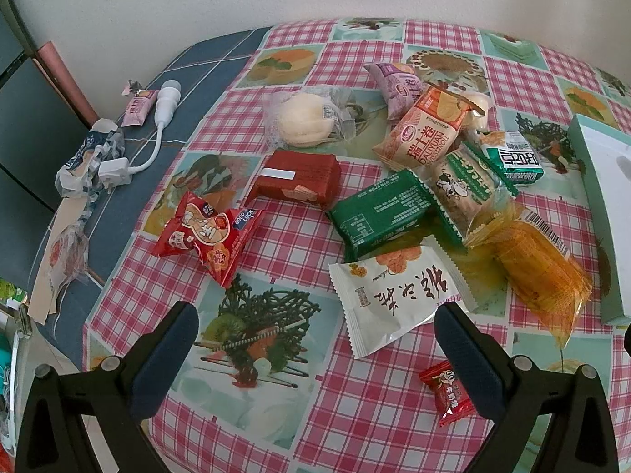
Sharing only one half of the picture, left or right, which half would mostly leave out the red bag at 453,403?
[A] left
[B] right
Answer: [A] left
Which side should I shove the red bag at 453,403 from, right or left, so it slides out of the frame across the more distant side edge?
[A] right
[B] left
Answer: [A] right
